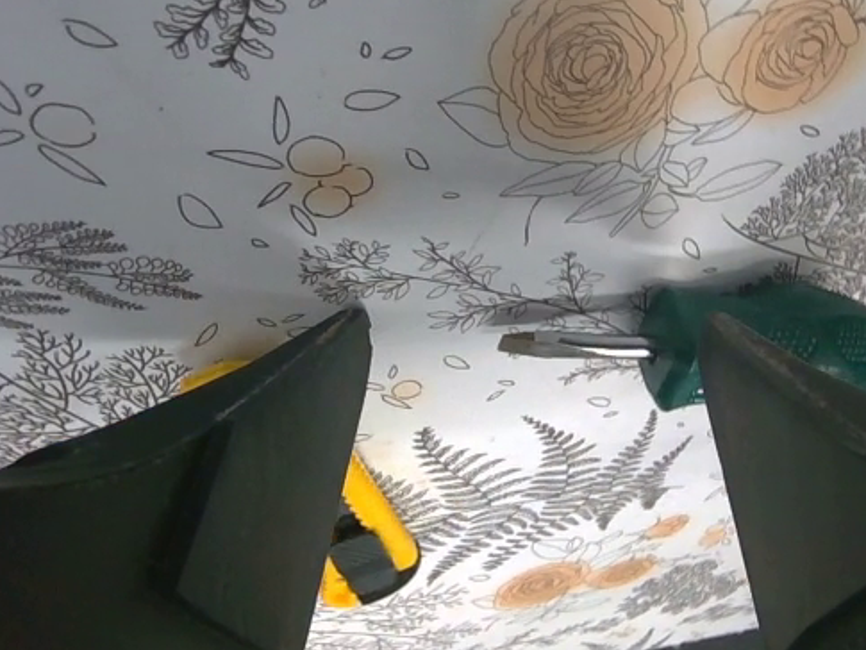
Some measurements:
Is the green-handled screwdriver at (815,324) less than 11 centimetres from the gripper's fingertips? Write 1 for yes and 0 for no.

1

